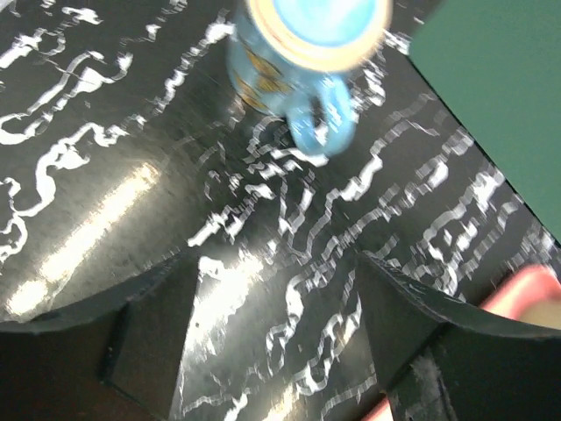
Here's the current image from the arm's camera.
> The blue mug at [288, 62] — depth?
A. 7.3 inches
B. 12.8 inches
A. 7.3 inches
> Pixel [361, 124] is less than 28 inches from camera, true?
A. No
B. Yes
B. Yes
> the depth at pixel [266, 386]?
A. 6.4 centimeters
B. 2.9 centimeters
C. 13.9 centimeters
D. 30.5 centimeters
D. 30.5 centimeters
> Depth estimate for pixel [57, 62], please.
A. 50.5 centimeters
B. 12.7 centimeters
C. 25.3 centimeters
C. 25.3 centimeters
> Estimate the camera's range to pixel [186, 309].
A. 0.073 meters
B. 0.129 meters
B. 0.129 meters
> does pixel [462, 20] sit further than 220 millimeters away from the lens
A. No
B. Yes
B. Yes
